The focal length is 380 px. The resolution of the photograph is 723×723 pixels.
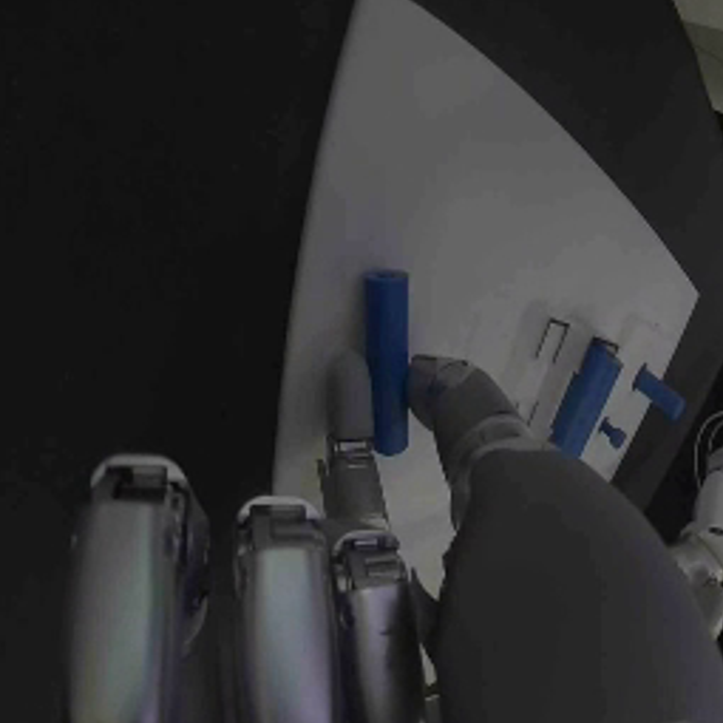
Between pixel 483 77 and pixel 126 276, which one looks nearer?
pixel 126 276

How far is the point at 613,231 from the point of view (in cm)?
18.5

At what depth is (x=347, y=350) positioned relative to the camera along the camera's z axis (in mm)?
135

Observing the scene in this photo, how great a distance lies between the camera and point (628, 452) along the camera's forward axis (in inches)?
13.74

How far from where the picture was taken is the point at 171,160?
92 millimetres

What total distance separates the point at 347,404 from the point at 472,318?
0.07 metres

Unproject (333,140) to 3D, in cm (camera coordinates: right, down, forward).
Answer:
(-0.9, -5.1, 10.7)

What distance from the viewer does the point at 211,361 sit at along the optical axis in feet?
0.38

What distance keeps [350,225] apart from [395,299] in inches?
0.93

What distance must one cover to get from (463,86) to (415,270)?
55 mm

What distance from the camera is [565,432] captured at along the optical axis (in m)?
0.19

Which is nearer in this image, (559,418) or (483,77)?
(483,77)

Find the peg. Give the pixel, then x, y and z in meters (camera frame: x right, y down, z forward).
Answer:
(389, 318), at (0.009, -0.011, 0.125)

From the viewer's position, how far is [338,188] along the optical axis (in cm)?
11.3

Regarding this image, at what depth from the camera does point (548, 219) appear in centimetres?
15.8

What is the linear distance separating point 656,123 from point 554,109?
0.10m

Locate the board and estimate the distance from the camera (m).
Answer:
(494,174), 0.137 m

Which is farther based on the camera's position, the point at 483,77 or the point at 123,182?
the point at 483,77

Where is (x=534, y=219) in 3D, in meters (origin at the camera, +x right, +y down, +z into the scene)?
(0.073, -0.053, 0.155)
